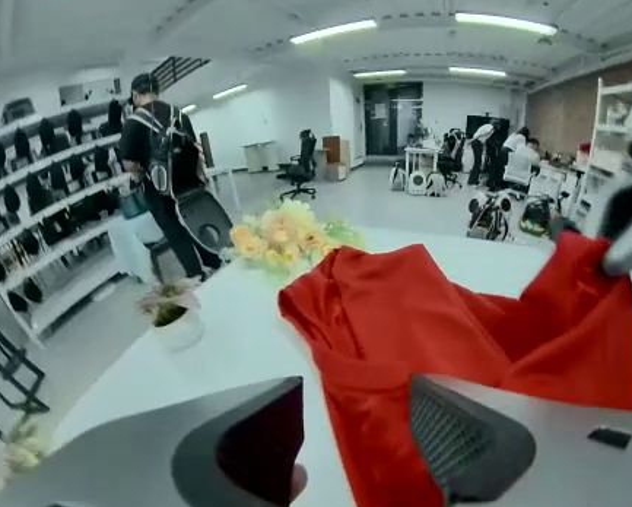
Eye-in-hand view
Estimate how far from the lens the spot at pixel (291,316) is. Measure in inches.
9.9 in

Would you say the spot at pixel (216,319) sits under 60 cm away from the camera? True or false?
True

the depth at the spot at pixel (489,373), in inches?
5.5 in

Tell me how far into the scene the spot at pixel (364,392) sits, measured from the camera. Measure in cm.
16.2 cm

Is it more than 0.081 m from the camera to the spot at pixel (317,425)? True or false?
True

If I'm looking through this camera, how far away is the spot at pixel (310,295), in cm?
26.9 cm

